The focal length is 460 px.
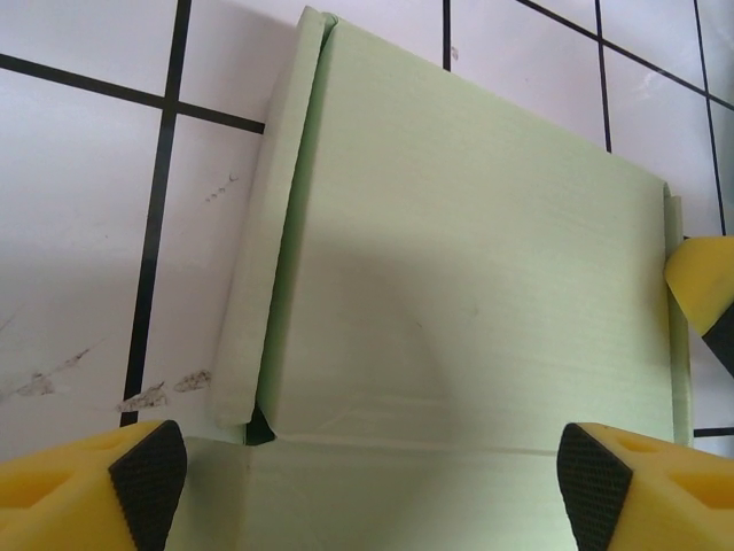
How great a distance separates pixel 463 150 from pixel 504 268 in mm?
35

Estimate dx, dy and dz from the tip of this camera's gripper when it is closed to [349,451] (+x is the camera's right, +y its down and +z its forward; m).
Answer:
(-0.005, 0.006, 0.010)

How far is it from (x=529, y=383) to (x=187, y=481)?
0.097 meters

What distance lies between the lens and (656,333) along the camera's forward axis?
0.519ft

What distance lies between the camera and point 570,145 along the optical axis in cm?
14.9

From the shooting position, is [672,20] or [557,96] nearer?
[557,96]

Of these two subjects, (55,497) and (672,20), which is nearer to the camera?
(55,497)

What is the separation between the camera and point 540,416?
129mm

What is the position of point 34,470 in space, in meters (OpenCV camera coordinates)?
(-0.052, 0.030, 0.071)

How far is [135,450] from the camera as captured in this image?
3.03 inches

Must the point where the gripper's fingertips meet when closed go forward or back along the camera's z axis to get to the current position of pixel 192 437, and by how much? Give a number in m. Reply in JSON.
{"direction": "forward", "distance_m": 0.027}

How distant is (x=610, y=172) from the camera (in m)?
0.157

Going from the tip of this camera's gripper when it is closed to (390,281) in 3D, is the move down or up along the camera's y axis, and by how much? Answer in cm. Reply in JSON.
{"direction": "up", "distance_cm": 3.3}

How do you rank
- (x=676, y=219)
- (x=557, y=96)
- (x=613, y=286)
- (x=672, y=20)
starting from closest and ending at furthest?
(x=613, y=286), (x=676, y=219), (x=557, y=96), (x=672, y=20)

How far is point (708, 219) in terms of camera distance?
0.258 meters

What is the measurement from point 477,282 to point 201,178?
8.5 cm

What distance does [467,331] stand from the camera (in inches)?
4.72

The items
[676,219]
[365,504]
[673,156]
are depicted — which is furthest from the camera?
[673,156]

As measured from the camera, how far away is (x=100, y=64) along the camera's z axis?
126 mm

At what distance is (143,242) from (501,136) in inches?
4.21

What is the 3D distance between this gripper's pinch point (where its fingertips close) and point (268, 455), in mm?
22

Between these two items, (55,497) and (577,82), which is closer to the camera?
(55,497)

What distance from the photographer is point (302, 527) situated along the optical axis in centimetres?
9.9

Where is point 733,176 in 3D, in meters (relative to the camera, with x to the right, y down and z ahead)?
(0.229, -0.063, 0.279)

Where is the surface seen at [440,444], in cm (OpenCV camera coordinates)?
(1.9, 4.2, 11.4)

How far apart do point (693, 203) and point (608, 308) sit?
0.159 m

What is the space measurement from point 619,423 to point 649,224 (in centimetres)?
7.2
